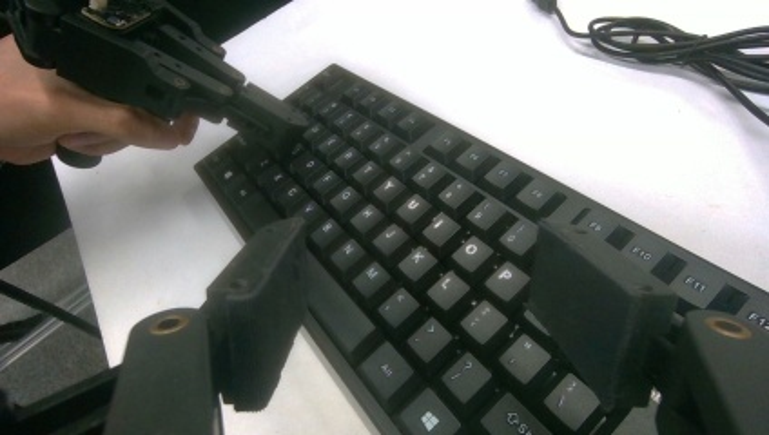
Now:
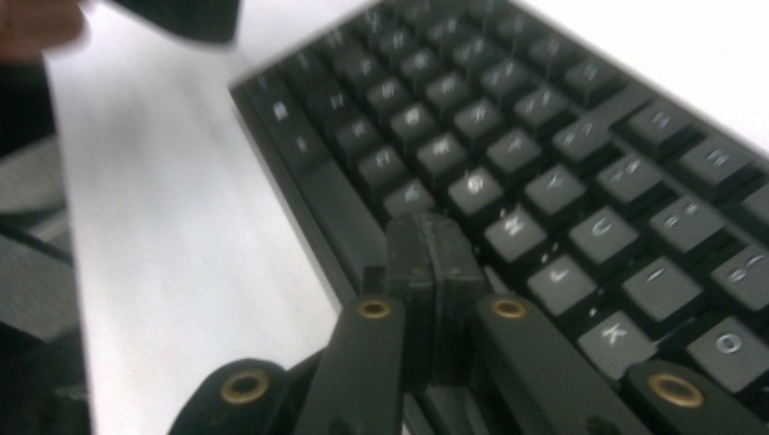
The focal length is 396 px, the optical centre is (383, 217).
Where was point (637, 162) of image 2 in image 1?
[434, 166]
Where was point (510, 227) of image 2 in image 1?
[365, 214]
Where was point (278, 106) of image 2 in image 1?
[227, 172]
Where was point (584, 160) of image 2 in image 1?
[406, 170]
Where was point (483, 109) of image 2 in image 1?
[351, 153]
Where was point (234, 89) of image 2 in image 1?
[198, 167]
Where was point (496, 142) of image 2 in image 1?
[358, 169]
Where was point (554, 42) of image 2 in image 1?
[393, 107]
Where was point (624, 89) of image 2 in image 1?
[431, 129]
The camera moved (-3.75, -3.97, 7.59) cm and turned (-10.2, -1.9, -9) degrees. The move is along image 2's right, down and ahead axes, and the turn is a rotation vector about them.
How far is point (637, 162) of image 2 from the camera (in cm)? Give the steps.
Match in image 1: (434, 166)
Lens distortion: small
With the camera's turn undone = (434, 166) rotated by (10.2, 1.9, 9) degrees = (463, 102)
Shift in x = 463 − 637 = -174 px
Pixels from centre = 463 − 383 = 80 px
Depth = (focal length × move right − pixels from centre × move ahead) / shift = (396 × (-3.75) − 80 × 7.59) / (-174) = (-1485 − 607.2) / (-174) = -2092.2 / (-174) = 12.0 cm
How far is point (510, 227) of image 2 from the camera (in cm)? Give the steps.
Match in image 1: (365, 214)
Lens distortion: small
With the camera's turn undone = (365, 214) rotated by (10.2, 1.9, 9) degrees = (384, 141)
Shift in x = 384 − 510 = -126 px
Pixels from centre = 384 − 383 = 1 px
Depth = (focal length × move right − pixels from centre × move ahead) / shift = (396 × (-3.75) − 1 × 7.59) / (-126) = (-1485 − 7.59) / (-126) = -1492.59 / (-126) = 11.8 cm
